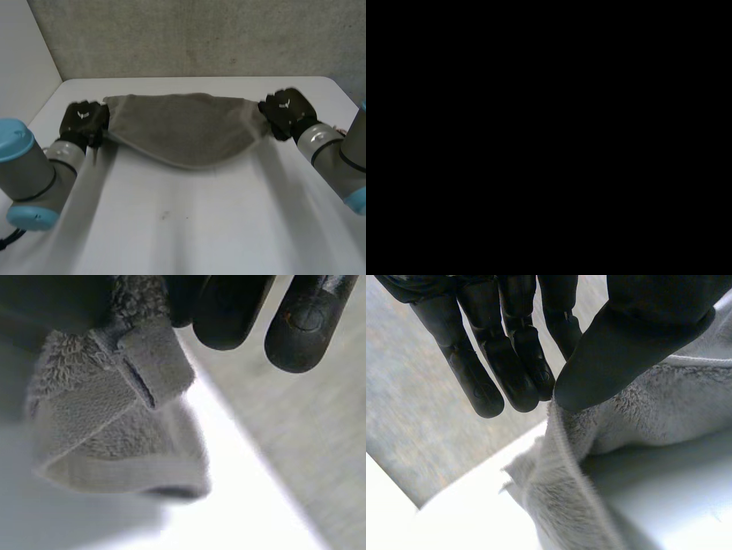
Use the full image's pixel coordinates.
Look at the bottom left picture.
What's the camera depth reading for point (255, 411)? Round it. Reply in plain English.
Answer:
64 centimetres or so.
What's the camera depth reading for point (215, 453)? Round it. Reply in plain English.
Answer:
52 centimetres or so.
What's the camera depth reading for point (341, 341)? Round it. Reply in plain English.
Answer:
58 centimetres or so.
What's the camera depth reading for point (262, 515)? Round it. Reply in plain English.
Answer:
52 centimetres or so.
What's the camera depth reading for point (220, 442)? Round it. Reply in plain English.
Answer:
55 centimetres or so.
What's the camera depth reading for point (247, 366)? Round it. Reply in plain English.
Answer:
64 centimetres or so.
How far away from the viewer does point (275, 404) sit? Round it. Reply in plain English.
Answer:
Close to 63 centimetres.
